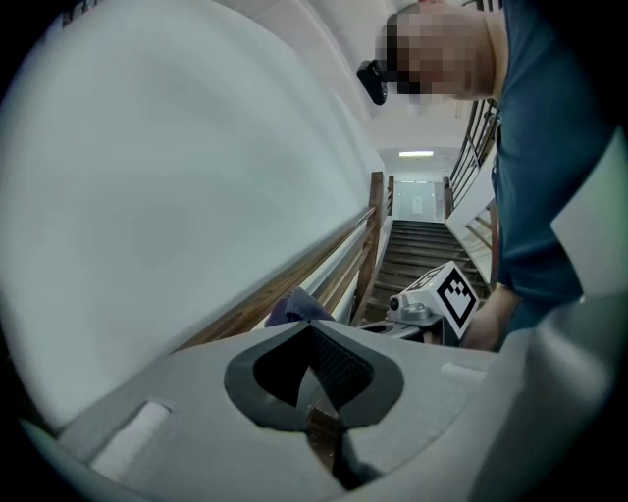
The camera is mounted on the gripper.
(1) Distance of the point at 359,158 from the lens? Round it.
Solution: 122 centimeters
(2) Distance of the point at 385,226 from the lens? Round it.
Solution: 240 centimeters
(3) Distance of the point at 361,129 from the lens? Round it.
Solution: 123 centimeters
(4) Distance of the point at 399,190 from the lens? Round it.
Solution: 499 centimeters
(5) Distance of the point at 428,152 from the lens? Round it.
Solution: 361 centimeters
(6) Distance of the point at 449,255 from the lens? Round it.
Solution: 170 centimeters
